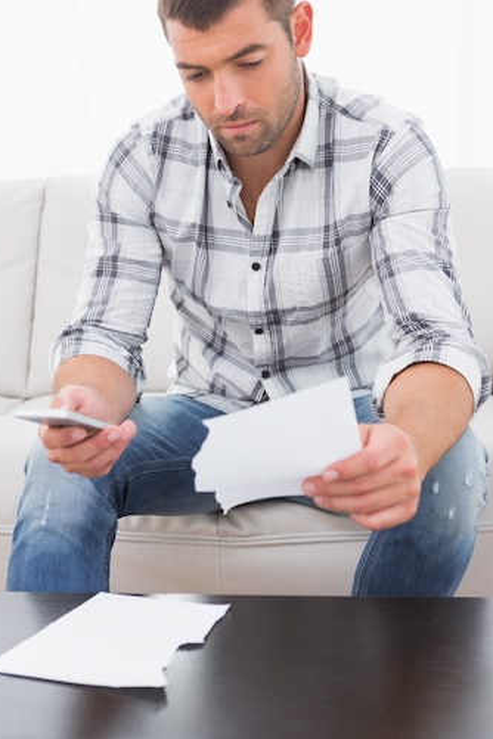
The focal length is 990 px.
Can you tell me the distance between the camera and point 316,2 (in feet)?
8.38

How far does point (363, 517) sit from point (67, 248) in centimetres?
136

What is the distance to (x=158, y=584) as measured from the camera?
1474 millimetres

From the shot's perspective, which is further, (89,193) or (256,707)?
(89,193)

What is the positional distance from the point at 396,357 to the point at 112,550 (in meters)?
0.53

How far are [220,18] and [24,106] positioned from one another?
1.65m

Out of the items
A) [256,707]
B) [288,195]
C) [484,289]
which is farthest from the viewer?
[484,289]

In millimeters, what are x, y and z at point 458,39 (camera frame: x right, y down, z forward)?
(542, -845, 2515)

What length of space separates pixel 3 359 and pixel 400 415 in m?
1.21

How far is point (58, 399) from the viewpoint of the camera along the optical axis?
122 centimetres

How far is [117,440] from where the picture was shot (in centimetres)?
114

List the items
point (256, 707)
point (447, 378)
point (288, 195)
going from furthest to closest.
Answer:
point (288, 195) → point (447, 378) → point (256, 707)

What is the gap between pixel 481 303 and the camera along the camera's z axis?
1.94 metres

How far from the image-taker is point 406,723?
2.36 ft

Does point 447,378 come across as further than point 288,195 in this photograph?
No

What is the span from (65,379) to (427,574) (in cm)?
55

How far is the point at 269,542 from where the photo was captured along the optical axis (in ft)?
4.64

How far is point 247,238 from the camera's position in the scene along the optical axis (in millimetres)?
1471

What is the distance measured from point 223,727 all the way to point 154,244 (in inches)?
36.0

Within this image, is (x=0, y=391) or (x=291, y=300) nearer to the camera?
(x=291, y=300)

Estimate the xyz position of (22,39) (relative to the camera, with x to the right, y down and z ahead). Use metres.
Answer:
(-0.63, -0.93, 2.75)

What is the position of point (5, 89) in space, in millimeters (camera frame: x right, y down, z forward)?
(-686, -797, 2789)

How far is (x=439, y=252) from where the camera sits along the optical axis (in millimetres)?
1312
